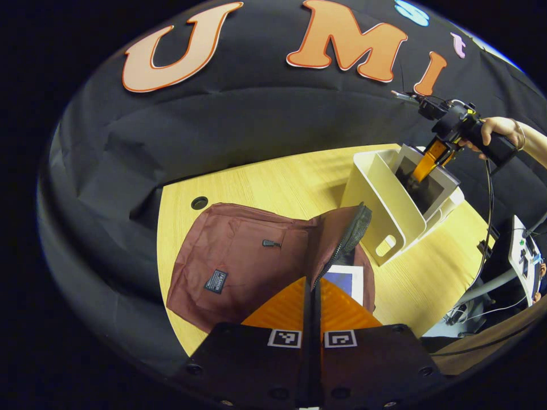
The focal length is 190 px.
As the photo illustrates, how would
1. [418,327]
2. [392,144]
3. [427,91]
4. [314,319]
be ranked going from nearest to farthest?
[314,319]
[418,327]
[427,91]
[392,144]

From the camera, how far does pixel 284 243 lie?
35.0cm

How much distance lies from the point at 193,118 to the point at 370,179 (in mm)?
532

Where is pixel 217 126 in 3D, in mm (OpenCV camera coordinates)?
(-172, -252, 467)

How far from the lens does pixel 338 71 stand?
36.3 cm

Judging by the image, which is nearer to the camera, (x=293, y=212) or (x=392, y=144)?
(x=293, y=212)

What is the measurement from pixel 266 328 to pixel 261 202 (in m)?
0.493

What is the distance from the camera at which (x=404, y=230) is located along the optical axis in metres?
0.366

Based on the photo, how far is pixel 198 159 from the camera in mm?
554

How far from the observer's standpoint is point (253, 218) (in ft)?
1.246

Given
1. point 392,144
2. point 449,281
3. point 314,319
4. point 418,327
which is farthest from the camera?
point 392,144

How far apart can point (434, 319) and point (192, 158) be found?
891mm

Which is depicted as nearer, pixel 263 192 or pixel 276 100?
pixel 276 100

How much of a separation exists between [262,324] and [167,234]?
506 mm

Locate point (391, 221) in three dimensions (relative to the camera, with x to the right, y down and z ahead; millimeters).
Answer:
(236, 37, 310)

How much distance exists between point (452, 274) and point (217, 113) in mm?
877

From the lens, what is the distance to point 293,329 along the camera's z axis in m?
0.071

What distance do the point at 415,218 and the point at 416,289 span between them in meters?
0.219

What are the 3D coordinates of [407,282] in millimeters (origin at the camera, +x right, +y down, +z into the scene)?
(331, 229, 332)

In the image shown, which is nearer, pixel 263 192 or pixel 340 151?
pixel 263 192

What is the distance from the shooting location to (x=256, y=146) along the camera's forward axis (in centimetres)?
58.5

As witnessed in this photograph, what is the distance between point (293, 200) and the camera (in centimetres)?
55.4

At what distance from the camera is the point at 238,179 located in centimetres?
63.0
